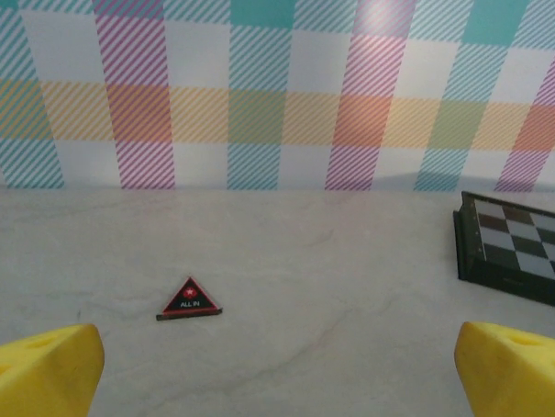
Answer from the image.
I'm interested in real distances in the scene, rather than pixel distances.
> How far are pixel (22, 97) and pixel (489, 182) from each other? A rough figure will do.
I'd say 81 centimeters.
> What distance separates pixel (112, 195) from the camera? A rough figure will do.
57 centimeters.
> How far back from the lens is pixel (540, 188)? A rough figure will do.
Roughly 73 centimeters.
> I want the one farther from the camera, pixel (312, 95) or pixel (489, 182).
pixel (489, 182)
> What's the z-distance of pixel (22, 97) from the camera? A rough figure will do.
Roughly 50 centimeters from the viewpoint.
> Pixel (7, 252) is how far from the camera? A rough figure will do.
Close to 44 centimeters.
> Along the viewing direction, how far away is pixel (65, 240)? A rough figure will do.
It's 47 centimeters away.
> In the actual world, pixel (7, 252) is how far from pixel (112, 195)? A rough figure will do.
Approximately 16 centimeters.
